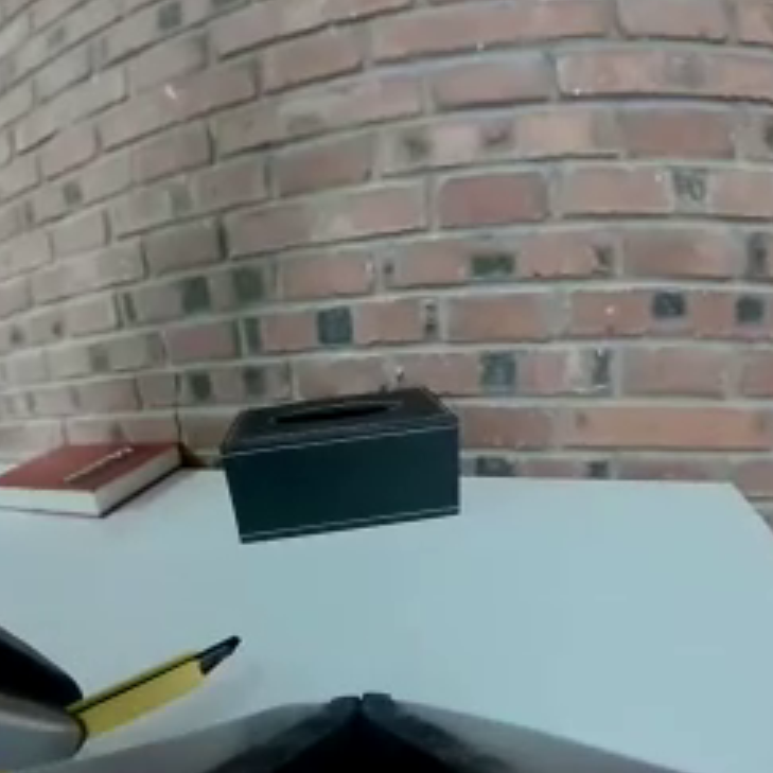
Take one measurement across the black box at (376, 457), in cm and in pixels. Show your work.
Real span ≈ 19.8 cm
Edge pixels: (225, 478), (459, 447)
Span in pixels = √((459 − 225)² + (478 − 447)²) = 236 px
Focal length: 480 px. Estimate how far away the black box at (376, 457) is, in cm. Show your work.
Depth = focal length × real span / span in pixels = 480 × 19.8 / 236 = 40.3 cm
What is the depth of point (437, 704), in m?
0.235
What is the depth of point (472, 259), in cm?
44.9
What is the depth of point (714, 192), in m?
0.358
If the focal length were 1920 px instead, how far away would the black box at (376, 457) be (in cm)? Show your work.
Depth = focal length × real span / span in pixels = 1920 × 19.8 / 236 = 161.1 cm
